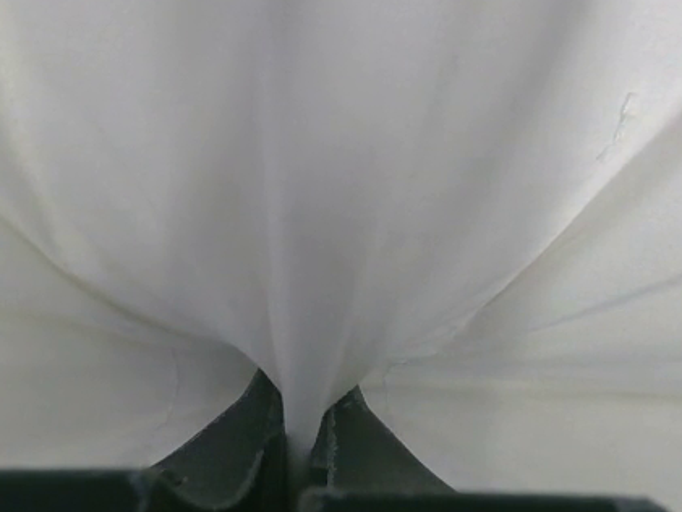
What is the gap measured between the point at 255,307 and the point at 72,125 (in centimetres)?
6.0

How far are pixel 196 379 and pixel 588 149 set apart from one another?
113 millimetres

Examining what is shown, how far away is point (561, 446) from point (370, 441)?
0.368 ft

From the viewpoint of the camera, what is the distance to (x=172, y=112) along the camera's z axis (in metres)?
0.147

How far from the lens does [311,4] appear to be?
14.1cm

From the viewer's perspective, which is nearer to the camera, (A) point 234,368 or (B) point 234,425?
(B) point 234,425

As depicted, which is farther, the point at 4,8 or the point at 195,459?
the point at 4,8

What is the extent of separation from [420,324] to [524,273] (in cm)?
3.0

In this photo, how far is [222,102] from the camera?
14.7 centimetres

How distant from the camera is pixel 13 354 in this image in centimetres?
16.1

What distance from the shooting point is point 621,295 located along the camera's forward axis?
0.551 ft

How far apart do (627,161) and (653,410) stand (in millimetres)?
81

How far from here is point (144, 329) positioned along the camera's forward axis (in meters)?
0.161

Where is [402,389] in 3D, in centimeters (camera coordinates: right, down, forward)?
(1.7, 3.6, 16.9)

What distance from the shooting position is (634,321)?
17.0 cm

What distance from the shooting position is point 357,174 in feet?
0.498

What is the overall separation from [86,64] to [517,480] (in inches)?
6.11

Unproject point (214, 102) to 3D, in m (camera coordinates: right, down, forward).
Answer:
(-0.029, -0.035, 0.147)

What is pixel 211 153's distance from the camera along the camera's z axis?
14.9 cm

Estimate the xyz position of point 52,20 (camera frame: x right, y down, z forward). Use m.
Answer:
(-0.063, -0.052, 0.141)
